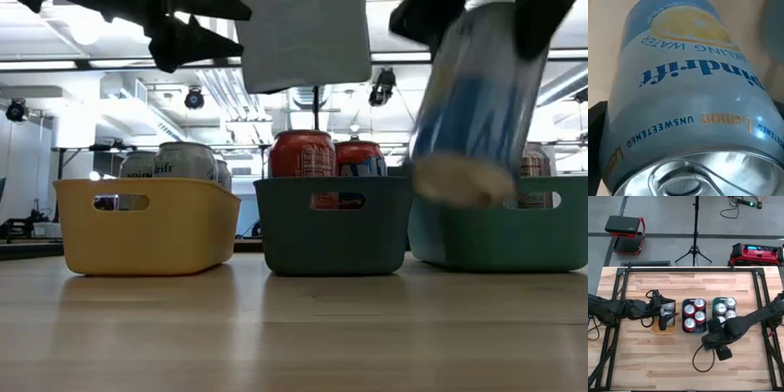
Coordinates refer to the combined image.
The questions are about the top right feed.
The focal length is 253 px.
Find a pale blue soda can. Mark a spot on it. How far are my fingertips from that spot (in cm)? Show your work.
Where the fingertips would meet: pixel (695, 115), depth ≈ 10.9 cm
Pale blue soda can: pixel (691, 100), depth ≈ 7.4 cm
Forward = object depth − fingertip depth = 7.4 − 10.9 = -3.5 cm
Right of the fingertips ≈ -0.5 cm
Down from the fingertips ≈ -1.0 cm
Distance = √(forward² + right² + down²) = √((-3.5)² + (-0.5)² + (-1.0)²) = 3.7 cm
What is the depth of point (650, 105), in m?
0.076
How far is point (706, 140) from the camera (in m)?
0.068
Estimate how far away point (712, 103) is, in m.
0.074
